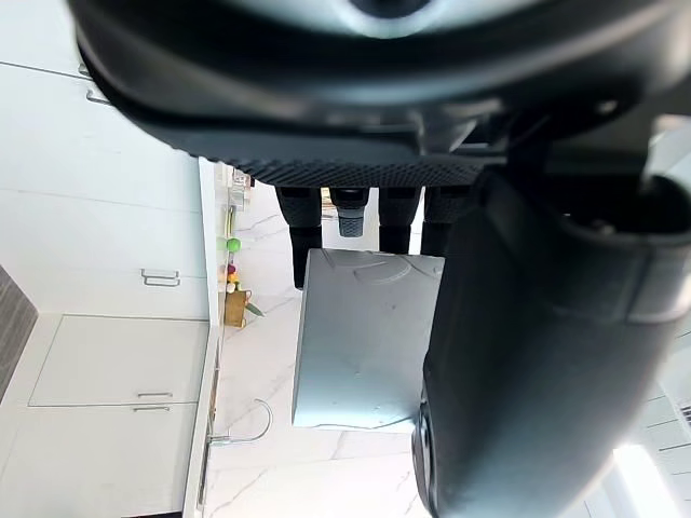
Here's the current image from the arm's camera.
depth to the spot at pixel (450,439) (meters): 0.06
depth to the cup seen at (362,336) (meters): 0.10
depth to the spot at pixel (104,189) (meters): 1.01
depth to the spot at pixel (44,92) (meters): 0.78
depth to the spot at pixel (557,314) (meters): 0.04
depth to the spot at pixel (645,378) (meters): 0.04
